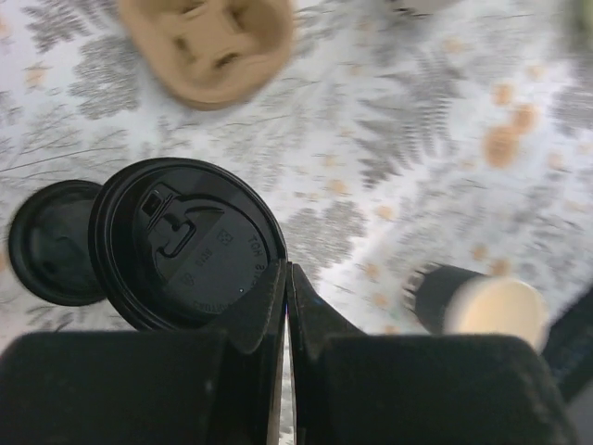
Say the depth of point column 463, row 48. In millimetres, please. Answer: 362 mm
From where the camera stands, is point column 303, row 335 or point column 499, row 308 closer? Answer: point column 303, row 335
Which has the lower depth value, point column 349, row 203 or point column 89, row 203? Answer: point column 89, row 203
What's the distance to point column 103, row 169 from the camera position (millimetres)? Answer: 301 mm
Looking at this photo, what's the depth of point column 449, row 299 (millimetres)? Answer: 304 mm
Can you estimate how far point column 103, row 169 is from point column 449, row 299 (millimetres)? Answer: 310 mm
